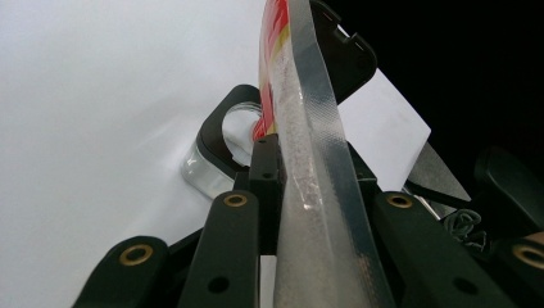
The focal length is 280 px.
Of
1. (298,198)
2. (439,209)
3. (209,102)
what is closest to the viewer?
(298,198)

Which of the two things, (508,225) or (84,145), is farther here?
(508,225)

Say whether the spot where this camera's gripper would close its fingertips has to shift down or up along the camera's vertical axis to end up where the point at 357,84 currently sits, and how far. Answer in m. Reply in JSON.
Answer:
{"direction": "up", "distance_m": 0.052}

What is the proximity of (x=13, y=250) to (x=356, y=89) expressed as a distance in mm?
265

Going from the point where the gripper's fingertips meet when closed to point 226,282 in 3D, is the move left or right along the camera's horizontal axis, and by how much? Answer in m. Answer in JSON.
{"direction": "left", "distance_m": 0.019}

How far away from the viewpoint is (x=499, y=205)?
351 millimetres

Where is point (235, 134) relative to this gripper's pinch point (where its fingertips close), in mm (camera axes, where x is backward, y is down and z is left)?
(-191, -24, 50)

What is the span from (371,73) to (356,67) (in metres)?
0.01

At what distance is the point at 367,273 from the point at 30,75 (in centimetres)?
29.5

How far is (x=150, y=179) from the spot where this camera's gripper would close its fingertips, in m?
0.18

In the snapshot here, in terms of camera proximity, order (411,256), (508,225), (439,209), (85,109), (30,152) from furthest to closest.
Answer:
(439,209) > (508,225) > (85,109) > (30,152) > (411,256)

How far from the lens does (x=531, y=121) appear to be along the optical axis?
888 mm

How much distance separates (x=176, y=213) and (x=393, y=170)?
0.30 m

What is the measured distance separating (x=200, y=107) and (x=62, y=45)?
0.436ft

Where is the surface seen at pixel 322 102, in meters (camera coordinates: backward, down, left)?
(-0.093, -0.017, -0.017)

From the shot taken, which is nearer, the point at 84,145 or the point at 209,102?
the point at 84,145

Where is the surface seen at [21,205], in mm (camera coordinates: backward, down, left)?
(-199, 37, 181)

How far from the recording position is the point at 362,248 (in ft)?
0.23

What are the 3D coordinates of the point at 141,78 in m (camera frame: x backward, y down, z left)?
(-0.275, -0.075, 0.129)

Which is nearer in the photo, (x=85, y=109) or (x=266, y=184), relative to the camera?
(x=266, y=184)

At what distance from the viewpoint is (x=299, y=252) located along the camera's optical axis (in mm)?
70

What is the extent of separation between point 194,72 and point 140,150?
108mm

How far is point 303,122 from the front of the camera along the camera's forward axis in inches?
3.54

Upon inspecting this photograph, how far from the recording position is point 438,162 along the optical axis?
1.52 metres

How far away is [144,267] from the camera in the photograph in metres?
0.06

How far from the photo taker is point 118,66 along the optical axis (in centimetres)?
26.9

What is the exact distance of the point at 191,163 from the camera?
0.743 feet
